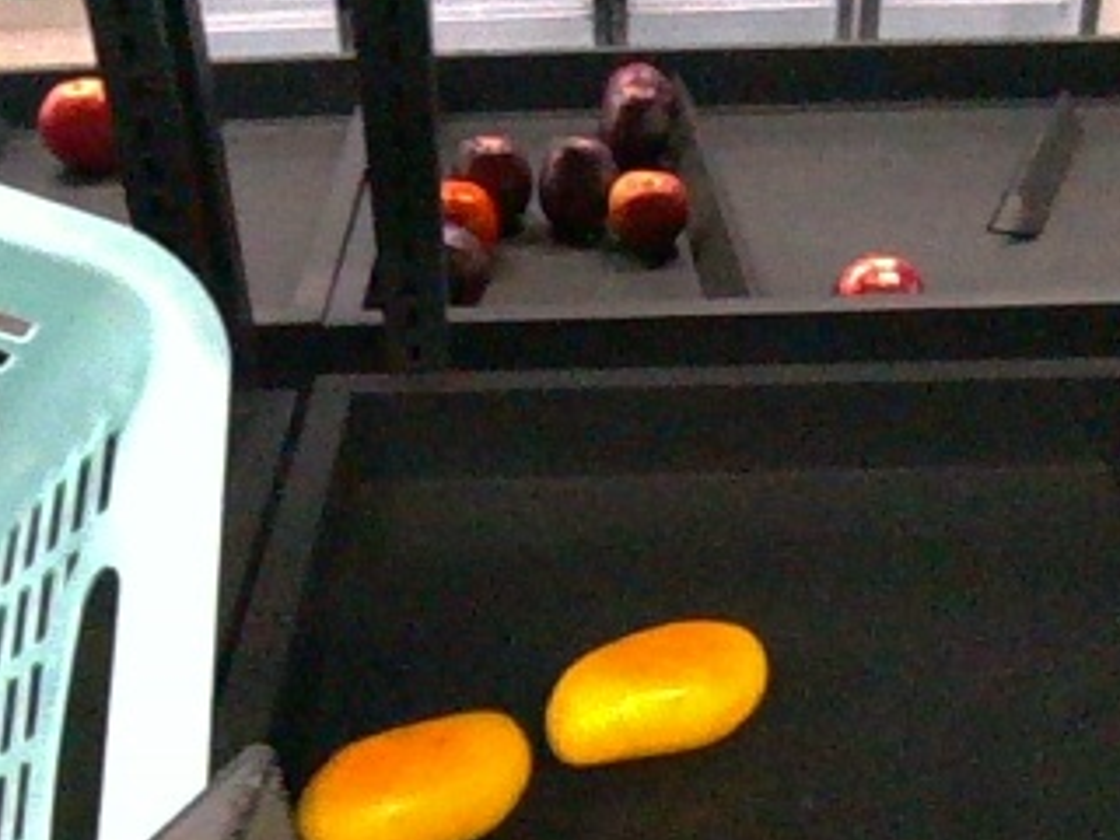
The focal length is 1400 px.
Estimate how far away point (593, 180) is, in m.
1.163
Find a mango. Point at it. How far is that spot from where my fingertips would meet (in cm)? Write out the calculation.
Where the fingertips would meet: at (696, 785), depth ≈ 10.0 cm
Mango: at (666, 691), depth ≈ 68.1 cm
Forward = object depth − fingertip depth = 68.1 − 10.0 = 58.1 cm
Right of the fingertips ≈ 3.1 cm
Down from the fingertips ≈ 8.4 cm
Straight-line distance = √(forward² + right² + down²) = √(58.1² + 3.1² + 8.4²) = 58.8 cm
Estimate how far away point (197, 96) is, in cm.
84.9
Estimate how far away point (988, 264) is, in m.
1.128
